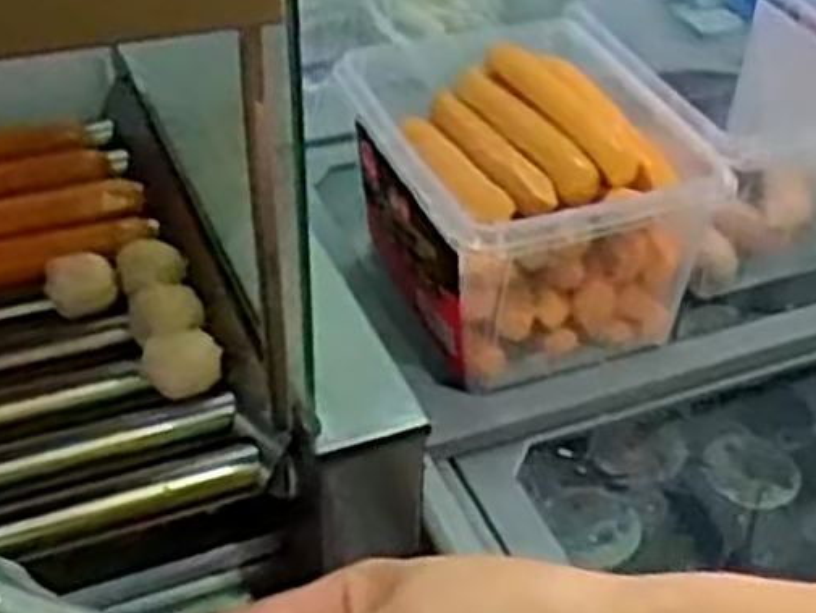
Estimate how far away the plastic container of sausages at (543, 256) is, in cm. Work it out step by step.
Endpoints: (369, 231), (717, 160)
Actual size ~ 20.7 cm
Size in pixels = sqrt((717 - 369)**2 + (231 - 160)**2) = 355 px
Focal length ~ 1230 px
Depth = focal length * actual size / size in pixels = 1230 * 20.7 / 355 = 71.7 cm
